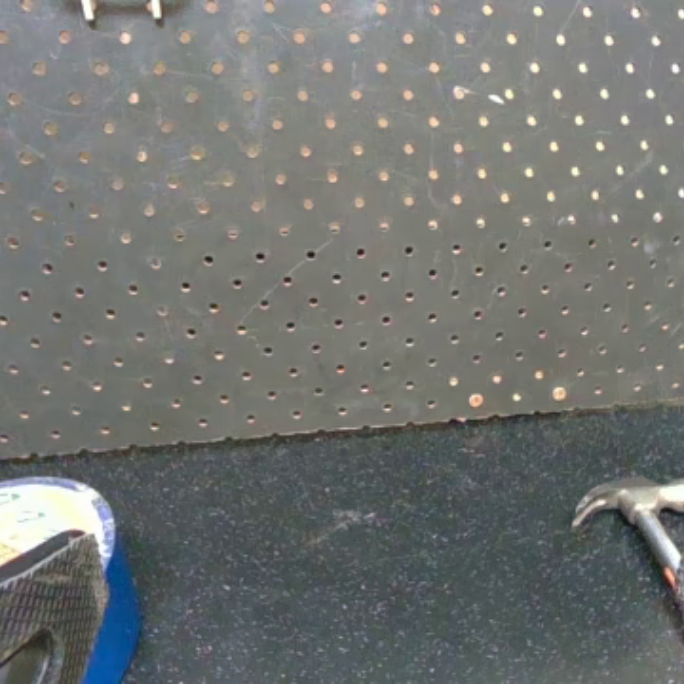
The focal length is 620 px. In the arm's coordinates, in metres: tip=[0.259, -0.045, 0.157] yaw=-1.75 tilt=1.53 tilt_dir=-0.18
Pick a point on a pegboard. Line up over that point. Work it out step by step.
Pegboard: pixel (360, 227)
Spot straight below the gripper: below the image
Gap right in the image ≈ -0.021 m
Gap up in the image ≈ 0.233 m
Image right, in the arm's axes = (cos(yaw), sin(yaw)) = (cos(-1.75), sin(-1.75)) = (-0.178, -0.984)
Image up, in the arm's axes = (-sin(yaw), cos(yaw)) = (0.984, -0.178)
Move = gap right · image right + gap up · image up = -0.021 · (-0.178, -0.984) + 0.233 · (0.984, -0.178) = (0.233, -0.021) m
Goal = tip + move = (0.259, -0.045) + (0.233, -0.021) = (0.492, -0.066) m
Distance to move = √(0.233² + (-0.021)²) = 0.234 m
Already lined up (within 0.02 m)? 0.234 ≥ 0.02, so no
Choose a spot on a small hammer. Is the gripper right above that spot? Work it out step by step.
Small hammer: pixel (646, 513)
Spot straight below the gripper: below the image
Gap right in the image ≈ 0.119 m
Gap up in the image ≈ 0.144 m
Image right, in the arm's axes = (cos(yaw), sin(yaw)) = (cos(-1.75), sin(-1.75)) = (-0.178, -0.984)
Image up, in the arm's axes = (-sin(yaw), cos(yaw)) = (0.984, -0.178)
Move = gap right · image right + gap up · image up = 0.119 · (-0.178, -0.984) + 0.144 · (0.984, -0.178) = (0.121, -0.143) m
Goal = tip + move = (0.259, -0.045) + (0.121, -0.143) = (0.380, -0.188) m
Distance to move = √(0.121² + (-0.143)²) = 0.187 m
Lined up (within 0.02 m)? 0.187 ≥ 0.02, so no
